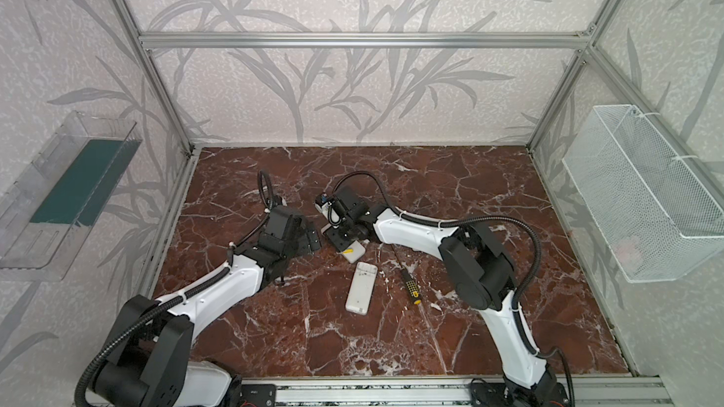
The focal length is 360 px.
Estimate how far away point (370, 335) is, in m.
0.852
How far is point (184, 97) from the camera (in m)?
1.134
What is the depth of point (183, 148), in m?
1.253
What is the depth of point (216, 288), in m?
0.531
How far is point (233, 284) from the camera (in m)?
0.559
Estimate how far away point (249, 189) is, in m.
1.137
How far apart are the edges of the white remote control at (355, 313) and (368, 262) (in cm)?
13.2
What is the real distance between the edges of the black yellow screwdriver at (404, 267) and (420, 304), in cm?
9.9
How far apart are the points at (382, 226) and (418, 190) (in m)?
0.452
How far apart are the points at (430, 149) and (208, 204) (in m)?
0.748
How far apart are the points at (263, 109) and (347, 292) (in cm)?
63.9
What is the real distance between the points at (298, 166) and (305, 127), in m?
0.145
